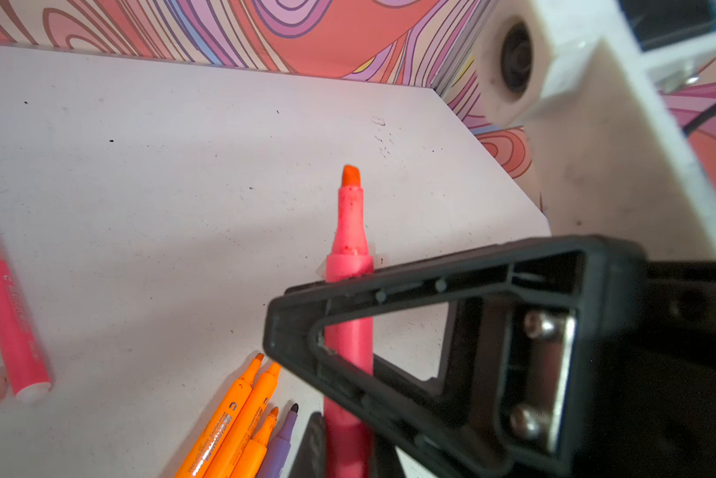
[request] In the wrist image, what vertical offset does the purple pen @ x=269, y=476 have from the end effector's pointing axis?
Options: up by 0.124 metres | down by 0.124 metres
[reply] down by 0.124 metres
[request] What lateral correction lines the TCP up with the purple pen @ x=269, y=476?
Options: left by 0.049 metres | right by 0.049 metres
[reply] left by 0.049 metres
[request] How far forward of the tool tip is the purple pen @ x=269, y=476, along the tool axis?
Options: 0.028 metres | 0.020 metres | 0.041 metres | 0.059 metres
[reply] 0.059 metres
